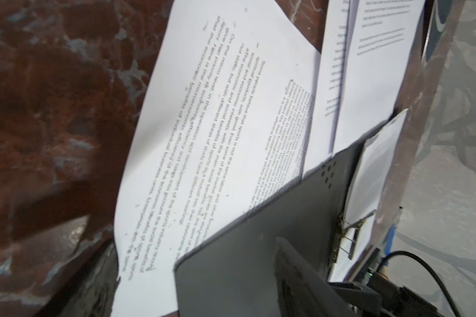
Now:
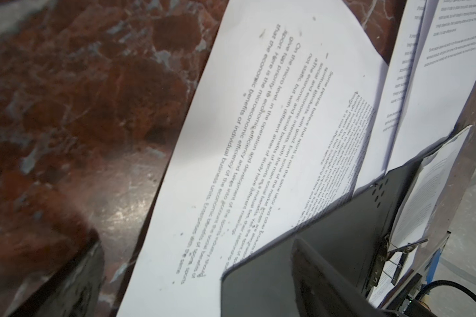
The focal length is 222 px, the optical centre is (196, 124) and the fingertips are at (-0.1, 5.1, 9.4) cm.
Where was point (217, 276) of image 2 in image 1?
[169, 268]
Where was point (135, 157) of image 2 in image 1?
[57, 150]
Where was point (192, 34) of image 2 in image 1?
[110, 23]
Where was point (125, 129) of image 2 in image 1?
[42, 121]
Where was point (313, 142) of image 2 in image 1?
[255, 129]
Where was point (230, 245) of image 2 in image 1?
[178, 235]
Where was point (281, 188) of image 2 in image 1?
[226, 175]
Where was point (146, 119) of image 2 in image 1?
[66, 110]
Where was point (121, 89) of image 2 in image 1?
[32, 79]
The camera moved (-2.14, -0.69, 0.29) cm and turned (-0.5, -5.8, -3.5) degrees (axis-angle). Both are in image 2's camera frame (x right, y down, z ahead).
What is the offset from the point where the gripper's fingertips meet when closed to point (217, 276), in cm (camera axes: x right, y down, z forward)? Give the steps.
Same point in image 1: (169, 268)
Lens distortion: small
Corrected for the turn = (169, 268) rotated by (0.5, 5.8, 3.5) degrees = (183, 263)
Shift in x = 183 − 217 = -34 px
Pixels from centre = 183 − 196 = -13 px
Depth = (focal length × move right − pixels from centre × move ahead) / shift = (222 × (-2.14) − (-13) × 0.29) / (-34) = (-475.08 − (-3.77)) / (-34) = -471.31 / (-34) = 13.9 cm
Right of the camera ≈ 1.3 cm
Down from the camera ≈ 8.9 cm
From the fingertips = (right, down, depth) − fingertips = (1.3, 8.9, 13.9) − (-0.1, 5.1, 9.4) = (1.4, 3.8, 4.5) cm
Between the fingers? no
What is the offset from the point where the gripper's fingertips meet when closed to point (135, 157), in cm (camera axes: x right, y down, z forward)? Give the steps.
Same point in image 1: (57, 150)
Lens distortion: small
Corrected for the turn = (57, 150) rotated by (0.5, 5.8, 3.5) degrees = (85, 139)
Shift in x = 85 − 135 = -50 px
Pixels from centre = 85 − 196 = -111 px
Depth = (focal length × move right − pixels from centre × move ahead) / shift = (222 × (-2.14) − (-111) × 0.29) / (-50) = (-475.08 − (-32.19)) / (-50) = -442.89 / (-50) = 8.9 cm
Right of the camera = (x − centre x) × depth / focal length = (135 − 196) × 8.9 / 222 = -2.4 cm
Down from the camera = (y − centre y) × depth / focal length = (157 − 124) × 8.9 / 222 = 1.3 cm
From the fingertips = (right, down, depth) − fingertips = (-2.4, 1.3, 8.9) − (-0.1, 5.1, 9.4) = (-2.3, -3.8, -0.5) cm
Between the fingers? no
